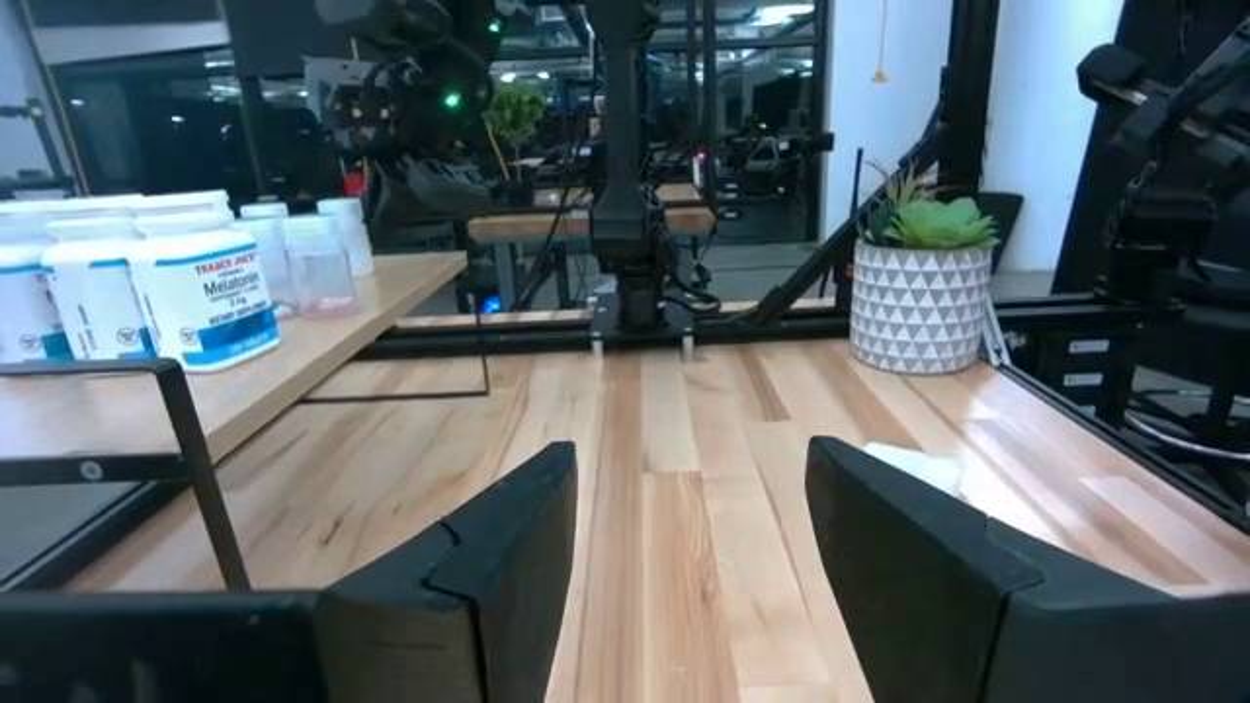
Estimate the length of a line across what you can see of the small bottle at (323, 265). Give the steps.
True size ≈ 3.5 cm
Edge pixels: (291, 272), (348, 261)
Size in pixels = √((348 − 291)² + (272 − 261)²) = 58 px
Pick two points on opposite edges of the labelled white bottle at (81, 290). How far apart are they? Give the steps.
True size ≈ 3.5 cm
Edge pixels: (54, 295), (131, 283)
Size in pixels = √((131 − 54)² + (295 − 283)²) = 78 px
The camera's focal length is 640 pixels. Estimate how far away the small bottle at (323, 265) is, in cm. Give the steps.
Depth = focal length × true size ÷ size in pixels = 640 × 3.5 ÷ 58 = 38.6 cm
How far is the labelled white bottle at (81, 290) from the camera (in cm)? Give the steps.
Depth = focal length × true size ÷ size in pixels = 640 × 3.5 ÷ 78 = 28.7 cm
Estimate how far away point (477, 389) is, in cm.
66.5
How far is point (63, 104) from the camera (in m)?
3.061
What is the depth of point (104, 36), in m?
3.013
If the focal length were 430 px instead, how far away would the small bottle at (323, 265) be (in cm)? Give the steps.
Depth = focal length × true size ÷ size in pixels = 430 × 3.5 ÷ 58 = 25.9 cm
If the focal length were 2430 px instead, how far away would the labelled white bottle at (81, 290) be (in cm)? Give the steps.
Depth = focal length × true size ÷ size in pixels = 2430 × 3.5 ÷ 78 = 109.0 cm
